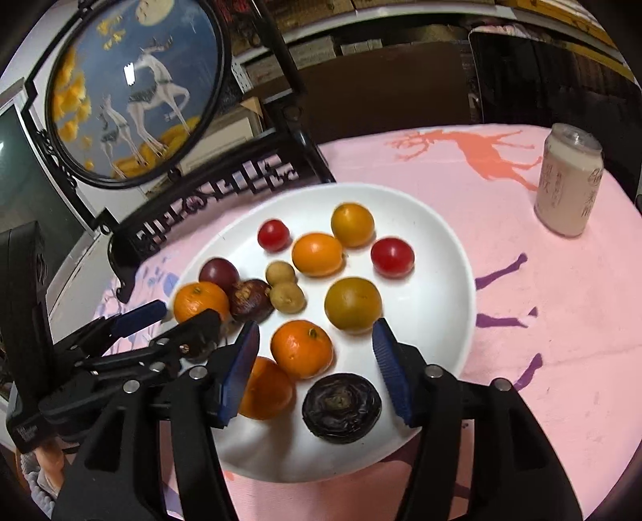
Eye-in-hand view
* **closer one (point (366,108), the tangerine at (200,300)):** The tangerine at (200,300).
* **viewer distance to the white plate at (441,280):** 0.149 m.
* **extra camera distance point (109,257) compared to point (251,288):** 0.109 m.
* **dist the white plate at (441,280) to the mangosteen at (341,406):** 0.101 m.
